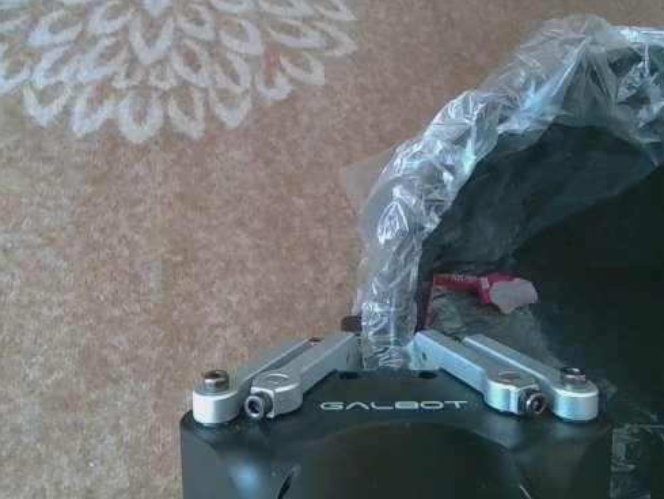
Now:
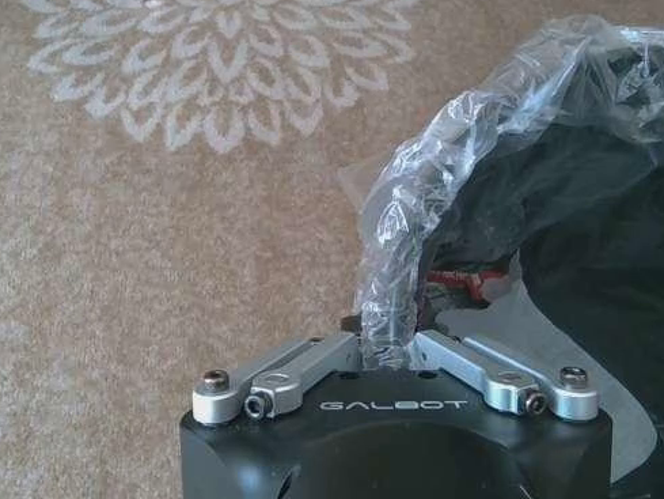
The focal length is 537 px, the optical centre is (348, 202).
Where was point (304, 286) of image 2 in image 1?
[215, 294]
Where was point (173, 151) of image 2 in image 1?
[79, 138]
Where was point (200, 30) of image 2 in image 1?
[122, 5]
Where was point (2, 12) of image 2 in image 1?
out of view
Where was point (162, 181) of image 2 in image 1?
[64, 171]
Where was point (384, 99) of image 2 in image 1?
[319, 94]
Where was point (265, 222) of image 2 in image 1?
[177, 221]
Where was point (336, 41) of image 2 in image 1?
[272, 28]
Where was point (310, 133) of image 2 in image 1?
[235, 127]
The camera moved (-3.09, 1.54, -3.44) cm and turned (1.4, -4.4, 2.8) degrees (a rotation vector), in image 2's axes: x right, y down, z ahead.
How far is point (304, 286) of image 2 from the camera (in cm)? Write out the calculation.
Same point in image 1: (215, 294)
Lens distortion: small
Without the rotation = (215, 294) rotated by (-1.4, 4.4, -2.8) degrees = (262, 311)
Parallax in x = 262 - 304 = -42 px
Pixels from centre = 262 - 348 = -86 px
Depth = (focal length * move right - pixels from centre * move ahead) / parallax = (537 * (-3.09) - (-86) * (-3.44)) / (-42) = (-1659.33 - 295.84) / (-42) = -1955.17 / (-42) = 46.6 cm
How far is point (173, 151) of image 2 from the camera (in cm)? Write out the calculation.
Same point in image 1: (79, 138)
Lens distortion: small
Without the rotation = (79, 138) rotated by (-1.4, 4.4, -2.8) degrees = (127, 165)
Parallax in x = 127 - 173 = -46 px
Pixels from centre = 127 - 348 = -221 px
Depth = (focal length * move right - pixels from centre * move ahead) / parallax = (537 * (-3.09) - (-221) * (-3.44)) / (-46) = (-1659.33 - 760.24) / (-46) = -2419.57 / (-46) = 52.6 cm
